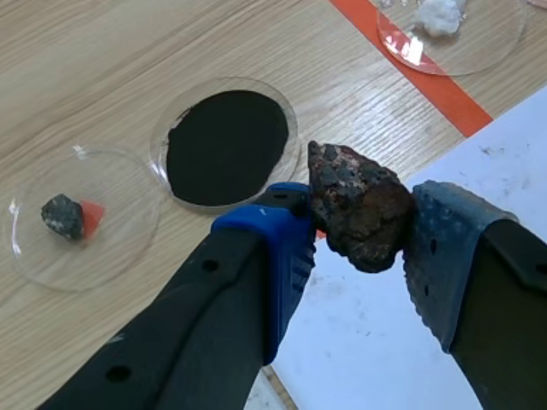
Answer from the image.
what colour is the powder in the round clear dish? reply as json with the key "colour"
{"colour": "black"}
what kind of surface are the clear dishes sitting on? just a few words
a light wood-grain tabletop
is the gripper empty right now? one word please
no
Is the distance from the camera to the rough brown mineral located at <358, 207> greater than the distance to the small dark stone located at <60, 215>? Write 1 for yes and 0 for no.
0
